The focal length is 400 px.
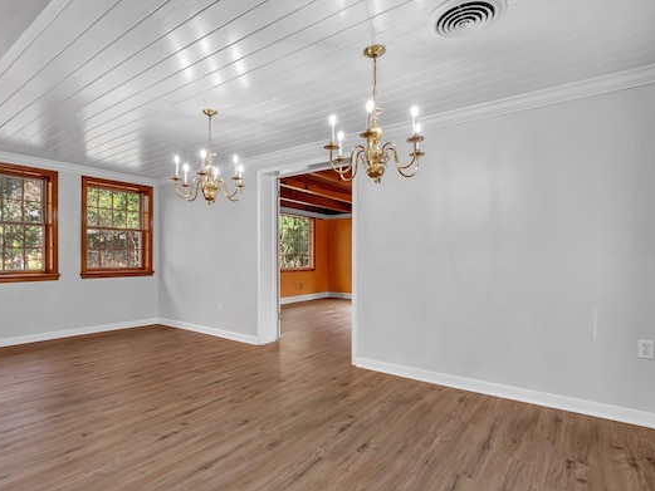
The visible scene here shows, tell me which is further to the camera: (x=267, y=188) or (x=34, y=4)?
(x=267, y=188)

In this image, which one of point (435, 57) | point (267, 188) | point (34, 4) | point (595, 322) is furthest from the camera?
point (267, 188)

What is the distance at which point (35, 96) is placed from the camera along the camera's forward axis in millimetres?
2985

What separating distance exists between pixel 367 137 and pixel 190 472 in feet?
7.03

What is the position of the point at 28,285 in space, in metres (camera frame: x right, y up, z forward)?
(-3.96, -0.53, 5.13)

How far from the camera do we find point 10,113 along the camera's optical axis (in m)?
3.40

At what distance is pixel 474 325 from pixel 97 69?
350cm

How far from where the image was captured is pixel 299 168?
16.1 feet

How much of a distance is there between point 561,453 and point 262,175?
4146 millimetres

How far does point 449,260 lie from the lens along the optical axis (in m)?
3.71

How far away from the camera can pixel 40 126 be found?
3750 millimetres

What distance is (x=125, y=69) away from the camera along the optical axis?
2.58 meters

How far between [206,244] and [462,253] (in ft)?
12.2

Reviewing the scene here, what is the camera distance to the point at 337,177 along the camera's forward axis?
658cm

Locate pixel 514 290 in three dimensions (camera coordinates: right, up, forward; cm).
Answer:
(152, -37, 341)

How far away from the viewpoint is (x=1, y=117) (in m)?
3.50

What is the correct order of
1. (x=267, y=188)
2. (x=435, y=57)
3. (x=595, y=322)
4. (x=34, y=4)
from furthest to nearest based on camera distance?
(x=267, y=188), (x=595, y=322), (x=435, y=57), (x=34, y=4)

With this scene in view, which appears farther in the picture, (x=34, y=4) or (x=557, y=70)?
(x=557, y=70)

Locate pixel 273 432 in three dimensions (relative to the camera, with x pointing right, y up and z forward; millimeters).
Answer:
(-371, -1267, 2742)

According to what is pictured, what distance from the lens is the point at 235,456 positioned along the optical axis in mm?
2423

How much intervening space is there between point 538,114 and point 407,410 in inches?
100.0

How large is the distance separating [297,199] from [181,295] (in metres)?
3.08
